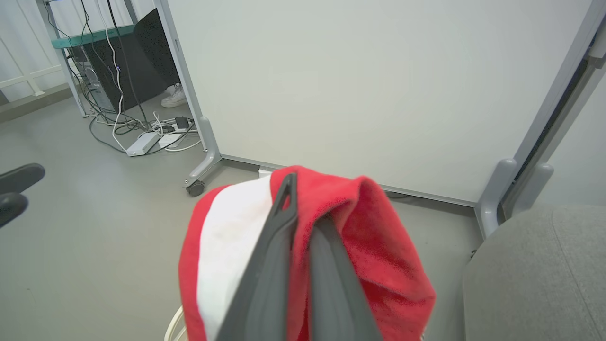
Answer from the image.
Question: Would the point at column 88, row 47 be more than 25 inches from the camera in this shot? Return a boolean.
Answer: True

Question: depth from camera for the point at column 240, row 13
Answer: Approximately 23.2 inches.

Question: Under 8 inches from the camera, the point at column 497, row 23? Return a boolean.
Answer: False

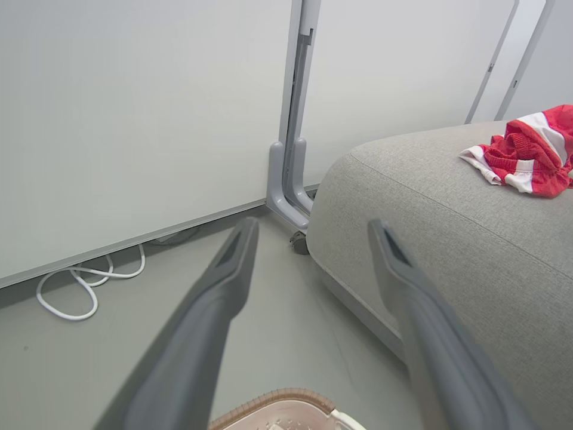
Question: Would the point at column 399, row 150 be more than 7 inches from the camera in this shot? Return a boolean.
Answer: True

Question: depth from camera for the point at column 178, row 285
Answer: Approximately 25.5 inches.

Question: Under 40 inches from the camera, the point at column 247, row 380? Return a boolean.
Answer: True

